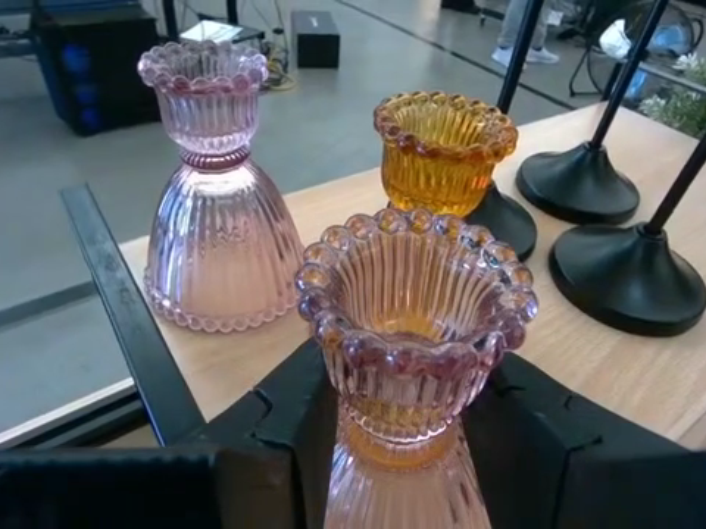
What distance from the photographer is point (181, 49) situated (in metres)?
0.152

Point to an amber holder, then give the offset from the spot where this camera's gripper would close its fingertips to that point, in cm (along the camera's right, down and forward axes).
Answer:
[441,150], offset (1.2, -4.9, 1.2)

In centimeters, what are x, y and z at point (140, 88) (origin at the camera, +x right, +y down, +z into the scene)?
(-101.4, -83.8, 226.8)

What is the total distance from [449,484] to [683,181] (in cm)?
15.8

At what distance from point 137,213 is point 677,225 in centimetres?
188.9

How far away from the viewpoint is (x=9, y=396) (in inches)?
48.21

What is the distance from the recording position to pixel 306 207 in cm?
24.7

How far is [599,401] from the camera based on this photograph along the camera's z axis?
170 mm

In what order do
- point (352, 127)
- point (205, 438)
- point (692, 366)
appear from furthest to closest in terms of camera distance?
point (352, 127) → point (692, 366) → point (205, 438)

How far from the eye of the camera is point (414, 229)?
0.302ft

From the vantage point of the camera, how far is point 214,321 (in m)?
0.176

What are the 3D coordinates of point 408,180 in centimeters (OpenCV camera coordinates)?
(1.5, -2.3, 13.0)

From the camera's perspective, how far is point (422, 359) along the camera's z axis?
0.068 m

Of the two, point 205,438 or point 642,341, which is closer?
point 205,438

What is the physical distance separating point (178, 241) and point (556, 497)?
0.143m

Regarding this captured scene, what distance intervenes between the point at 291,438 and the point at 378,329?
44 millimetres

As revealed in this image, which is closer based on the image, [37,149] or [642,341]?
[642,341]

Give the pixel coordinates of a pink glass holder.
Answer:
(412,346)

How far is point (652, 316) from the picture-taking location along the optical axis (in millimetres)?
194
